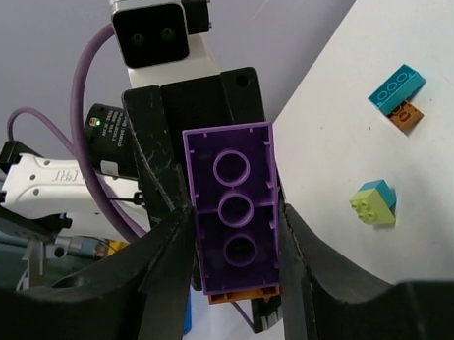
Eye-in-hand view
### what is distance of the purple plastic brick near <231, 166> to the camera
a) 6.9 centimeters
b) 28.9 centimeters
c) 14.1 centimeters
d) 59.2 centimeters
c

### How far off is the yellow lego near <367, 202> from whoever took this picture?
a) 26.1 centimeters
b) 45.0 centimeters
b

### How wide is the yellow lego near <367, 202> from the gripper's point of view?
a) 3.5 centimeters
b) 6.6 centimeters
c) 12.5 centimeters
a

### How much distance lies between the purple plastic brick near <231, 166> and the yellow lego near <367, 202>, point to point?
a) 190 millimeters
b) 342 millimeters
b

